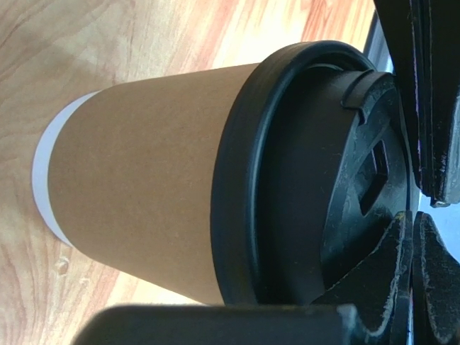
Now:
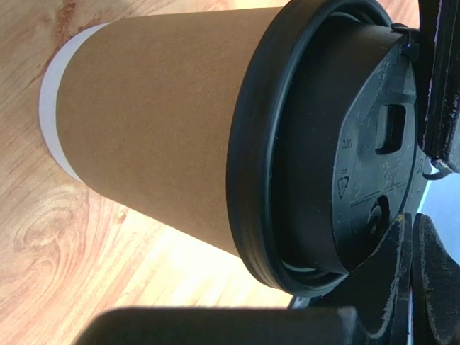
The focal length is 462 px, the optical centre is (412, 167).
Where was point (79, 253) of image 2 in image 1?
[19, 320]
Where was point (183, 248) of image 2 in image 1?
hidden
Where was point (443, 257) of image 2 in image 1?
on the gripper
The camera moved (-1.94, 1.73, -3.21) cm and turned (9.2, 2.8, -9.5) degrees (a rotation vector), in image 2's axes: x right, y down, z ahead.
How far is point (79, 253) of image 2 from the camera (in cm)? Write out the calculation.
Same point in image 1: (19, 320)
Lens distortion: too large to triangulate
Depth by eye ≈ 15.9 cm
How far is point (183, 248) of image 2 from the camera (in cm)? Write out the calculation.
Same point in image 1: hidden, so can't triangulate
Depth by eye ≈ 20.4 cm
